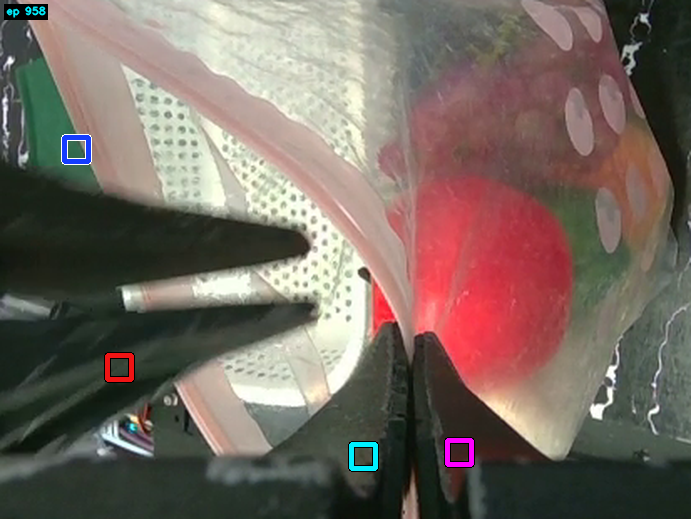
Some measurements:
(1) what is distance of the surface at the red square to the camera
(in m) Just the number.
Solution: 0.14
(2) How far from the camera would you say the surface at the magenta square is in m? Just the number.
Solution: 0.08
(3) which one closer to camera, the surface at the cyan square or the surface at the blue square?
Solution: surface at the cyan square
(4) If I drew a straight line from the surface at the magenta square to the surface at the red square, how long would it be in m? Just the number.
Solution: 0.08
